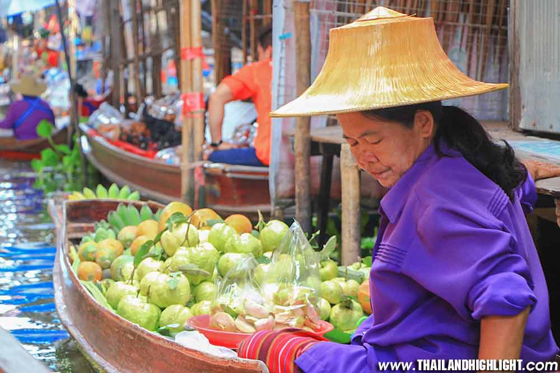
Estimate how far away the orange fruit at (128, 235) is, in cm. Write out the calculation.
Edge pixels: (127, 225), (127, 247)
True size ≈ 11.5 cm
Apparent size = 247 - 225 = 22 px
Focal length ≈ 740 px
Depth = focal length · true size / apparent size = 740 · 11.5 / 22 = 386.8 cm
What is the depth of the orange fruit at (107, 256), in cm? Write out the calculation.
Edge pixels: (112, 247), (99, 265)
True size ≈ 10.7 cm
Apparent size = √((112 - 99)² + (265 - 247)²) = 22 px
Depth = focal length · true size / apparent size = 740 · 10.7 / 22 = 359.9 cm
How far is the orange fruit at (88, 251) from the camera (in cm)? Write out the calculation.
Edge pixels: (88, 241), (88, 260)
True size ≈ 9.8 cm
Apparent size = 260 - 241 = 19 px
Depth = focal length · true size / apparent size = 740 · 9.8 / 19 = 381.7 cm
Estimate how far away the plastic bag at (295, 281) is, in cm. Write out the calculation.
Edge pixels: (295, 221), (294, 326)
True size ≈ 36.3 cm
Apparent size = √((295 - 294)² + (326 - 221)²) = 105 px
Depth = focal length · true size / apparent size = 740 · 36.3 / 105 = 255.8 cm
